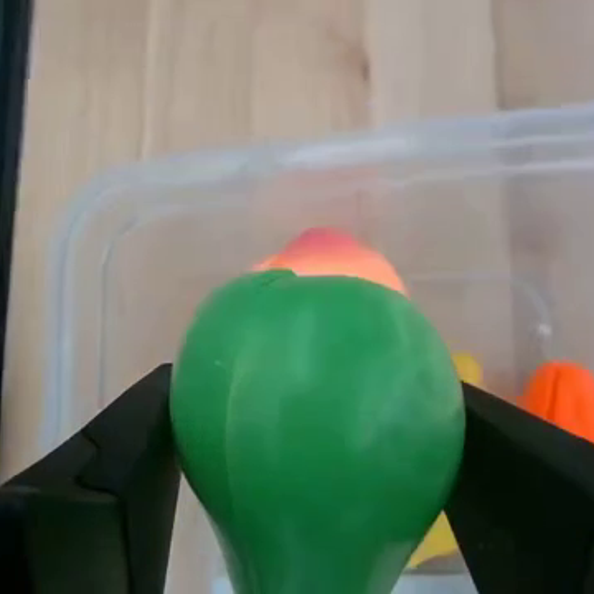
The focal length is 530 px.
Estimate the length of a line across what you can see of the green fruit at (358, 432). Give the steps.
True size ~ 4.1 cm
Edge pixels: (175, 432), (462, 432)
Apparent size = 462 - 175 = 287 px
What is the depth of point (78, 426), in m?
0.204
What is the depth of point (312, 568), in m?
0.070
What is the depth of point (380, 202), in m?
0.194
